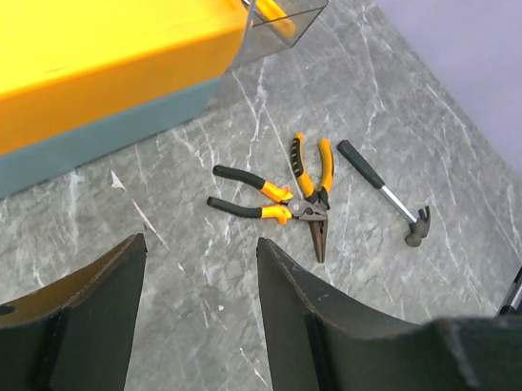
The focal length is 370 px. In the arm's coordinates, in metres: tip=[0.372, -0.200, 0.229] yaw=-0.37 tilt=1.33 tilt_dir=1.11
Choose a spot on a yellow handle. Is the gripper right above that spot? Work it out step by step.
Yellow handle: pixel (279, 212)
Where the gripper would land: (124, 314)
Offset right in the picture ≈ 0.153 m
Offset up in the picture ≈ 0.115 m
Picture right, in the arm's axes = (cos(yaw), sin(yaw)) = (cos(-0.37), sin(-0.37)) = (0.932, -0.362)
Picture up, in the arm's axes = (-sin(yaw), cos(yaw)) = (0.362, 0.932)
Move = offset right * picture right + offset up * picture up = 0.153 * (0.932, -0.362) + 0.115 * (0.362, 0.932) = (0.184, 0.052) m
Target = tip + move = (0.372, -0.200) + (0.184, 0.052) = (0.556, -0.148) m
Length of the move = sqrt(0.184^2 + 0.052^2) = 0.191 m
Lined up (within 0.02 m)? 0.191 >= 0.02, so no
